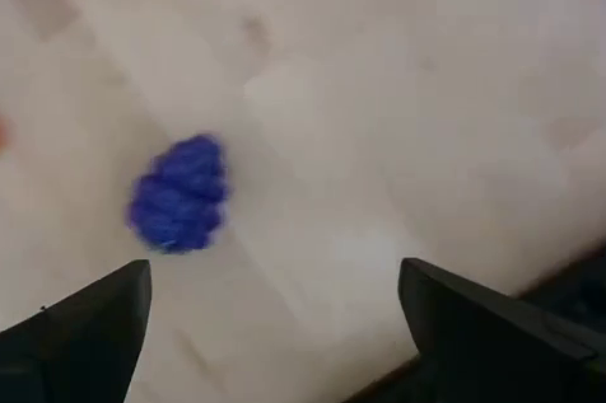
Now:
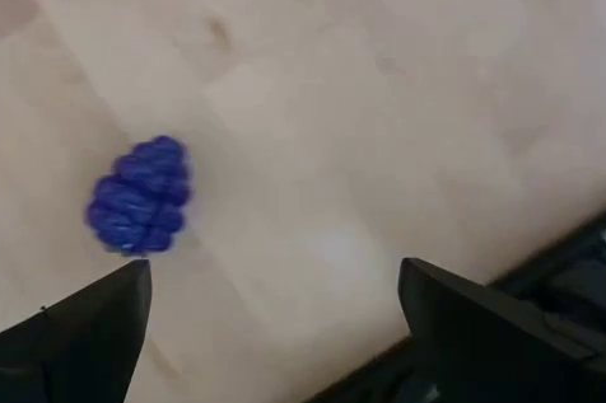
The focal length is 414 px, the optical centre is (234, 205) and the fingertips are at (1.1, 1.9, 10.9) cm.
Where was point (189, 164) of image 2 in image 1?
[226, 163]
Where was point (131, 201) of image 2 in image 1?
[170, 199]
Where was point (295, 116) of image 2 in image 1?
[332, 113]
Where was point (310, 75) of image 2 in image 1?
[347, 73]
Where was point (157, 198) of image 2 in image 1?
[195, 196]
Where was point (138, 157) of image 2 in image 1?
[177, 155]
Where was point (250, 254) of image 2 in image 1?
[286, 252]
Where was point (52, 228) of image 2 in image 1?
[93, 227]
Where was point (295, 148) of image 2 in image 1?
[332, 145]
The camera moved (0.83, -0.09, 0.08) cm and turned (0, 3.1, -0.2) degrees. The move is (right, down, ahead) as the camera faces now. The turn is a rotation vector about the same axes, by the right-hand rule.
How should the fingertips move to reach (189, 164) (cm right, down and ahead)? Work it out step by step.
Same point in image 1: (226, 163)
Lens distortion: small
Without the rotation = (226, 163) rotated by (0, -3.1, 0.2) degrees = (204, 163)
Disparity in x = 204 - 189 = 15 px
Pixels from centre = 204 - 234 = -30 px
Depth = (focal length · move right - pixels from centre · move ahead) / disparity = (414 · 0.83 - (-30) · 0.08) / 15 = (343.62 - (-2.4)) / 15 = 346.02 / 15 = 23.1 cm
Right of the camera = (x - centre x) · depth / focal length = (189 - 234) · 23.1 / 414 = -2.5 cm
Down from the camera = (y - centre y) · depth / focal length = (164 - 205) · 23.1 / 414 = -2.3 cm
Offset = (right, down, depth) - fingertips = (-2.5, -2.3, 23.1) - (1.1, 1.9, 10.9) = (-3.6, -4.2, 12.2) cm
Between the fingers? no
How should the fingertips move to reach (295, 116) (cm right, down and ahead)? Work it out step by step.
Same point in image 1: (332, 113)
Lens distortion: small
Without the rotation = (332, 113) rotated by (0, -3.1, 0.2) degrees = (309, 114)
Disparity in x = 309 - 295 = 14 px
Pixels from centre = 309 - 234 = 75 px
Depth = (focal length · move right - pixels from centre · move ahead) / disparity = (414 · 0.83 - 75 · 0.08) / 14 = (343.62 - 6) / 14 = 337.62 / 14 = 24.1 cm
Right of the camera = (x - centre x) · depth / focal length = (295 - 234) · 24.1 / 414 = 3.6 cm
Down from the camera = (y - centre y) · depth / focal length = (116 - 205) · 24.1 / 414 = -5.2 cm
Offset = (right, down, depth) - fingertips = (3.6, -5.2, 24.1) - (1.1, 1.9, 10.9) = (2.5, -7.1, 13.2) cm
Between the fingers? no
